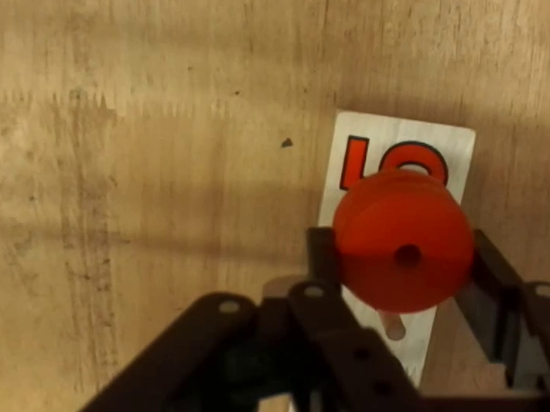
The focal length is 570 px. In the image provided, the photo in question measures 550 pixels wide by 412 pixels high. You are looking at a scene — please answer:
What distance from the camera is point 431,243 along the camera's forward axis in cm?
14.7

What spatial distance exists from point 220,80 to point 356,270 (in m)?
0.106

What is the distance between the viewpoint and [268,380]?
120mm

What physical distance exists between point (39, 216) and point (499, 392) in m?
0.216

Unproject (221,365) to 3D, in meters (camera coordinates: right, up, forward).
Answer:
(-0.010, -0.030, 0.108)

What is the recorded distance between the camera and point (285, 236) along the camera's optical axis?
0.238m

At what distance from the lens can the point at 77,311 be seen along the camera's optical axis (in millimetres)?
252

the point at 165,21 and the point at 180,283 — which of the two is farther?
the point at 180,283

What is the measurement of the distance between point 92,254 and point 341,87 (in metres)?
0.125

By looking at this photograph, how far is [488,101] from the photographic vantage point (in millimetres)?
219

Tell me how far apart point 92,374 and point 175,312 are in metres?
0.050

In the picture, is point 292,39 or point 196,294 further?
point 196,294

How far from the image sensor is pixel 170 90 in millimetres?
222

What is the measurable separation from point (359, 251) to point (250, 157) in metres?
0.092

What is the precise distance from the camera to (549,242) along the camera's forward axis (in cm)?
23.5

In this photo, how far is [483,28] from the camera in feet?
0.691

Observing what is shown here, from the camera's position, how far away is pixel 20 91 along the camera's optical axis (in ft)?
0.736

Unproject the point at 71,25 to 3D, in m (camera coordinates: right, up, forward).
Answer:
(-0.077, 0.069, 0.216)

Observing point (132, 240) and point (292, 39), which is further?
point (132, 240)

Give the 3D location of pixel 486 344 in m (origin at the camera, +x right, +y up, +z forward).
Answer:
(0.053, -0.035, 0.141)

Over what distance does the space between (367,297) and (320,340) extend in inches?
2.09
